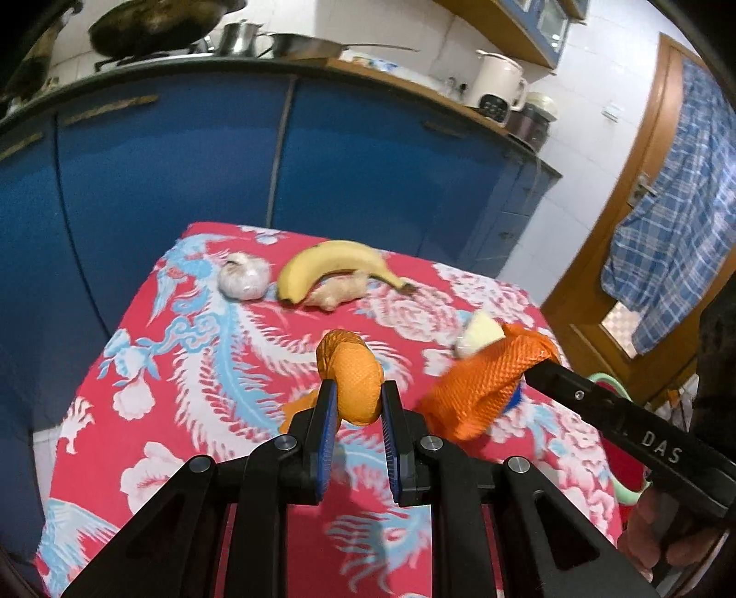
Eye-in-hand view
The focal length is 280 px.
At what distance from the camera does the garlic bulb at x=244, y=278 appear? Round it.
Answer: 0.25 m
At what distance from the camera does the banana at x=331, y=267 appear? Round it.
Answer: 0.32 m
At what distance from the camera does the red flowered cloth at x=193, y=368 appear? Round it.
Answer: 0.20 m
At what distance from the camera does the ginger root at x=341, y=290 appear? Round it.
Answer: 0.29 m
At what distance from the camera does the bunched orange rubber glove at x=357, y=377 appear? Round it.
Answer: 0.12 m
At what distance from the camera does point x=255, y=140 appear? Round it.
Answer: 0.37 m
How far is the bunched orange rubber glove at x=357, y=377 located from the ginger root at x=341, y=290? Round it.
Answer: 0.18 m
